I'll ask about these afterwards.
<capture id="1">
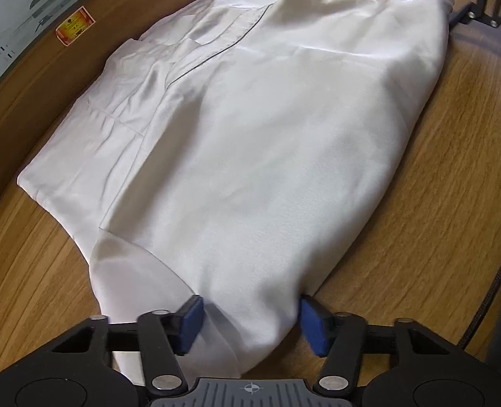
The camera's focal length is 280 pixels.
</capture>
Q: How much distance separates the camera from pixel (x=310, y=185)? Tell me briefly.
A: The camera is separated from pixel (x=310, y=185) by 17.1 cm.
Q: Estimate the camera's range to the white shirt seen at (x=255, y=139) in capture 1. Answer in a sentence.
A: The white shirt seen at (x=255, y=139) in capture 1 appears at a camera distance of 20.3 cm.
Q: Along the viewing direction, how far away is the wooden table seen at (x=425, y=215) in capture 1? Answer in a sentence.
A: The distance from the camera to the wooden table seen at (x=425, y=215) in capture 1 comes out to 17.4 cm.
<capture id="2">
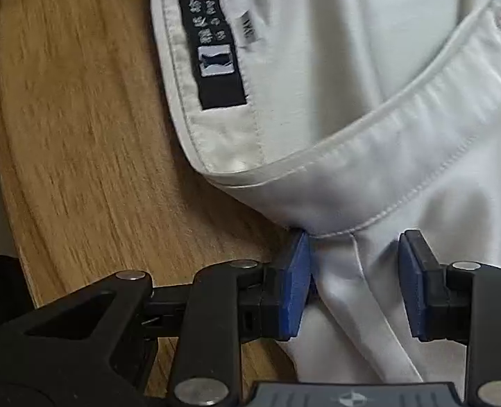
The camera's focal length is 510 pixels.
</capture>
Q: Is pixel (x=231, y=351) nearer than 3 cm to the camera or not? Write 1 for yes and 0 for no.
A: 0
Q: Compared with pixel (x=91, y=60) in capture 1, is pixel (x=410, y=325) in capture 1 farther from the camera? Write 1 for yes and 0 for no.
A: 0
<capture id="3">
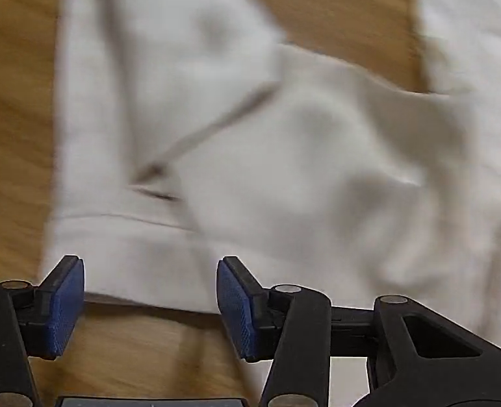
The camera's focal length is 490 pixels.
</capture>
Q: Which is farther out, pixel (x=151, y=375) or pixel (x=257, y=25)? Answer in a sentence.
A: As for pixel (x=151, y=375) and pixel (x=257, y=25), the farther away is pixel (x=257, y=25).
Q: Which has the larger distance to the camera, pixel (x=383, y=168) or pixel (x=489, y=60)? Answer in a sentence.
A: Comparing pixel (x=489, y=60) and pixel (x=383, y=168), the more distant object is pixel (x=489, y=60).
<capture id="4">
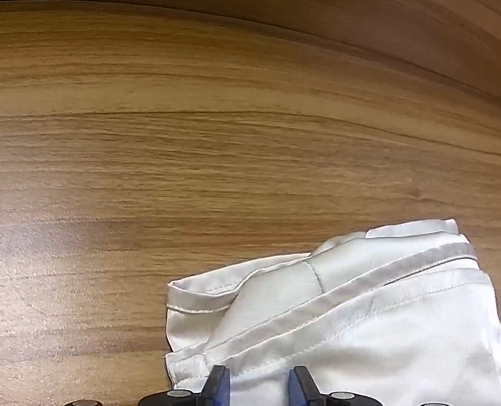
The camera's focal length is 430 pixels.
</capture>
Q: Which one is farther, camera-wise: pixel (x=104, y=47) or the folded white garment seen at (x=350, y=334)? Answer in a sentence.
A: Of pixel (x=104, y=47) and the folded white garment seen at (x=350, y=334), the more distant from the viewpoint is pixel (x=104, y=47).
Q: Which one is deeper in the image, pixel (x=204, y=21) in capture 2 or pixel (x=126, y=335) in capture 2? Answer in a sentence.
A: In terms of distance to the camera, between pixel (x=126, y=335) in capture 2 and pixel (x=204, y=21) in capture 2 the larger belongs to pixel (x=204, y=21) in capture 2.
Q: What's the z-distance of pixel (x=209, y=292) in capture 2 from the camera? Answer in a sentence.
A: Looking through the camera, pixel (x=209, y=292) in capture 2 is about 9.0 cm away.
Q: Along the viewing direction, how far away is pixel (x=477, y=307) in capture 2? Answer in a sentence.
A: The estimated depth of pixel (x=477, y=307) in capture 2 from the camera is 7.8 cm.
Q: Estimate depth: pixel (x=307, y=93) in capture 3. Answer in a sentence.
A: The distance from the camera to pixel (x=307, y=93) in capture 3 is 24.1 cm.
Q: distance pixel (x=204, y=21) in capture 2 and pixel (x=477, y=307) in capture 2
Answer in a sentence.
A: The 3D distance between pixel (x=204, y=21) in capture 2 and pixel (x=477, y=307) in capture 2 comes to 15.3 cm.
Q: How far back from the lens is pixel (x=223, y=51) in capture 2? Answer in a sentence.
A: Pixel (x=223, y=51) in capture 2 appears at a camera distance of 18.7 cm.
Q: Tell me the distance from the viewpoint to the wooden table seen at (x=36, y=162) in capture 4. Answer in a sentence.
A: The camera sees the wooden table seen at (x=36, y=162) in capture 4 at a depth of 19.8 cm.
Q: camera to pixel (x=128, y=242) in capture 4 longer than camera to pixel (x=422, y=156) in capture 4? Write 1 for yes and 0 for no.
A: 0
